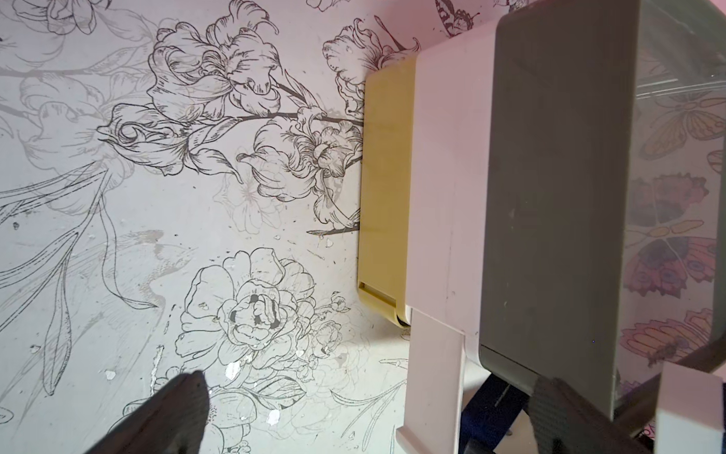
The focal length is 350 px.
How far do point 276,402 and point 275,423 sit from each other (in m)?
0.02

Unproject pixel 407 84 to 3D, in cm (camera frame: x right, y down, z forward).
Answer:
(3.4, -10.2, 25.7)

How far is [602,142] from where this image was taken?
0.14 metres

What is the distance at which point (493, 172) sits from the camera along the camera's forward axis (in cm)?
19.3

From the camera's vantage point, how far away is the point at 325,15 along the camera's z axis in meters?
0.29

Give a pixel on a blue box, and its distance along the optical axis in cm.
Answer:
[488, 410], 24.0 cm

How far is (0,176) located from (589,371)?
0.32 m

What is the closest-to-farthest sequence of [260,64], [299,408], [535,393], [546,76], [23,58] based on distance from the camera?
[535,393] < [546,76] < [23,58] < [260,64] < [299,408]

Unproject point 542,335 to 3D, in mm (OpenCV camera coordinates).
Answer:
(87, 48, 171)

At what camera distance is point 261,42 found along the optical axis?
265 millimetres

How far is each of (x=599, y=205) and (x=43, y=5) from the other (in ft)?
1.04

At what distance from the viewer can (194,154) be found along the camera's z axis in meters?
0.25

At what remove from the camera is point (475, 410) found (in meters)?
0.24

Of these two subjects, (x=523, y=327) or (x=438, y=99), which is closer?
(x=523, y=327)

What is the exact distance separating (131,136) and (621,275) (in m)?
0.28

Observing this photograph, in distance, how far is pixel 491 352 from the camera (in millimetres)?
199

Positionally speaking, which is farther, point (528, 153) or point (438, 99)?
point (438, 99)

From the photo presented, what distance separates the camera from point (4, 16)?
0.638 ft
